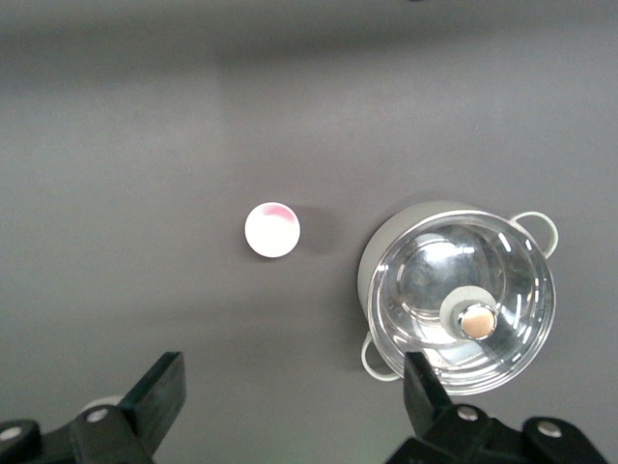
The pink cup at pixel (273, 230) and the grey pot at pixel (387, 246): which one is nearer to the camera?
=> the grey pot
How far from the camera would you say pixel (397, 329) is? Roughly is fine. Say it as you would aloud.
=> fifty-three centimetres
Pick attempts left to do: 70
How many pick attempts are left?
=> 70 pick attempts
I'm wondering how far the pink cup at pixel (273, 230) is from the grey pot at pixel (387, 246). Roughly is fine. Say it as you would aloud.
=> nineteen centimetres
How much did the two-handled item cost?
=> I can't tell its price from the photo.
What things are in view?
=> A white pot with a clear lid, a small round white object with some pink inside, and black gripper fingers are on or above a grey surface.
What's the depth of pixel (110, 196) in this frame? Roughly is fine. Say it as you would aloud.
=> sixty centimetres
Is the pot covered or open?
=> The pot is covered.
